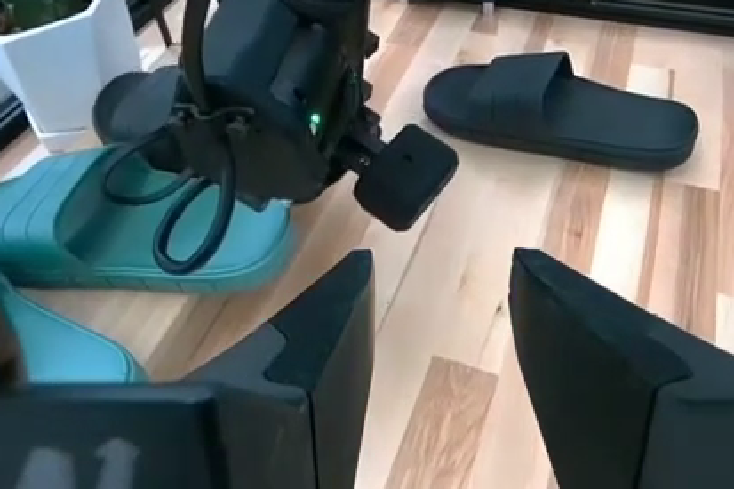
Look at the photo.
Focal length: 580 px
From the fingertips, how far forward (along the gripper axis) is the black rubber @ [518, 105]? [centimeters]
39 cm.
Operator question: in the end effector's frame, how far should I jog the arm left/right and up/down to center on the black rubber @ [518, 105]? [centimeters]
Right by 9 cm, down by 6 cm.
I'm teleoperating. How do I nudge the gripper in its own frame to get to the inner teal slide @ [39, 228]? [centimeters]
Left by 26 cm, down by 12 cm, forward by 26 cm.
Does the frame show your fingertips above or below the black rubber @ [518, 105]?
Below.
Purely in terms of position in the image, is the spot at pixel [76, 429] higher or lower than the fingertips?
Lower.
